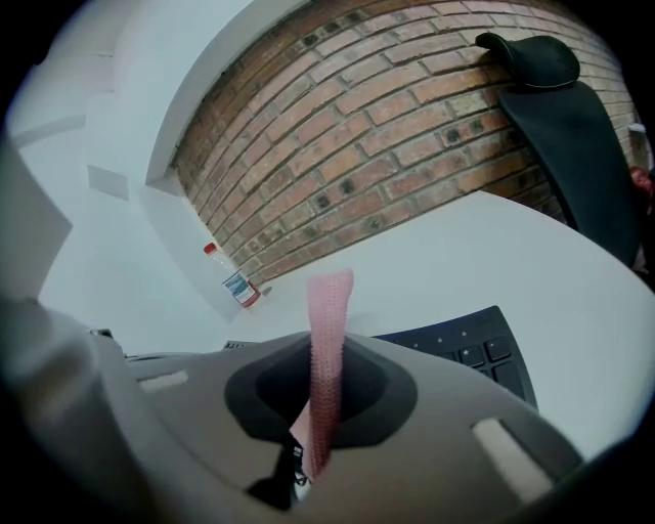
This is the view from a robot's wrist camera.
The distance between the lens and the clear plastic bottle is 366 mm.
